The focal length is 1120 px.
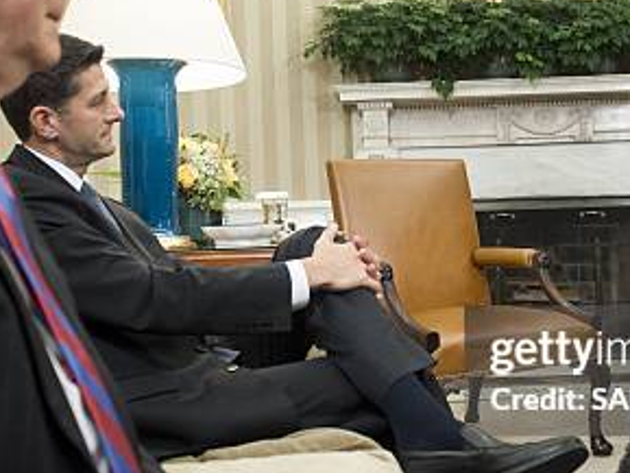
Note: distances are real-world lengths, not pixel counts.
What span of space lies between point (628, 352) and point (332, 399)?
347 cm

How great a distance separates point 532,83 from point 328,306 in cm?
389

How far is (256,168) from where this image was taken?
21.6 ft

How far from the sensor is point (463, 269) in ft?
15.5

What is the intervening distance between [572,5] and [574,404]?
2210 millimetres

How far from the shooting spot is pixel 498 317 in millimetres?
4340

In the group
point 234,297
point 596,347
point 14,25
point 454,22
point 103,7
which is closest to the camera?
point 14,25

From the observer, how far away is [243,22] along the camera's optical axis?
6590 millimetres

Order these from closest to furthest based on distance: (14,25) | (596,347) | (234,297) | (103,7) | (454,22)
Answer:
1. (14,25)
2. (234,297)
3. (103,7)
4. (596,347)
5. (454,22)

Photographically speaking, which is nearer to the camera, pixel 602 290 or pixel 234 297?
pixel 234 297

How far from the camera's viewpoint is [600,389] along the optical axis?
14.7 feet

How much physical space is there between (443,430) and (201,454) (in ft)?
1.78

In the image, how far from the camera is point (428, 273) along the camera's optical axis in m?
4.64

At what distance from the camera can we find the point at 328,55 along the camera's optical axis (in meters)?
6.39

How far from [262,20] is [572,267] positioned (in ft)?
7.66

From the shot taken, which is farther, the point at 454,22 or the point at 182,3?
the point at 454,22

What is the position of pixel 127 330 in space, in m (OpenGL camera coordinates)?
(-0.40, -0.20, -2.42)

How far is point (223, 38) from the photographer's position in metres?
3.60

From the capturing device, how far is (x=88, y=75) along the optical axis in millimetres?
2540

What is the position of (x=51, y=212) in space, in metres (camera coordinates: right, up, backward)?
(-0.56, 0.05, -2.39)

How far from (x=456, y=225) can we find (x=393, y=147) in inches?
70.1

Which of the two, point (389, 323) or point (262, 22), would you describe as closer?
point (389, 323)

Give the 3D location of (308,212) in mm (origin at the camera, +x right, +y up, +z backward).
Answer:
(-37, 141, -6560)
